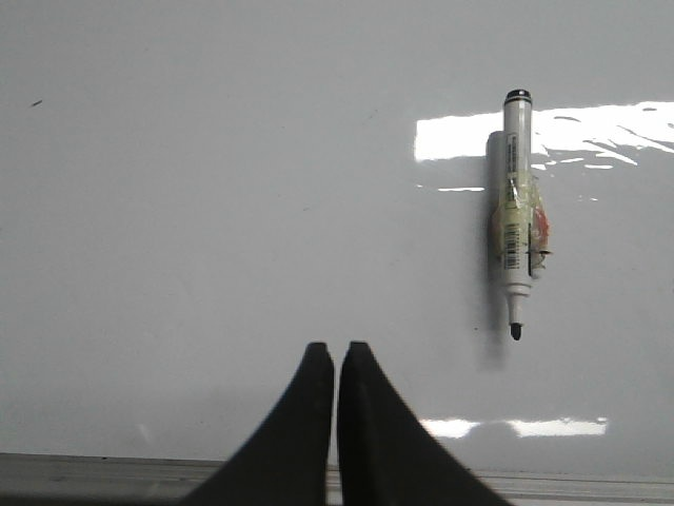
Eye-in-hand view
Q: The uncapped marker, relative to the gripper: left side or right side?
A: Right for the uncapped marker.
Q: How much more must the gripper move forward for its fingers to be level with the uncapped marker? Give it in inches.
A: 5.6 in more.
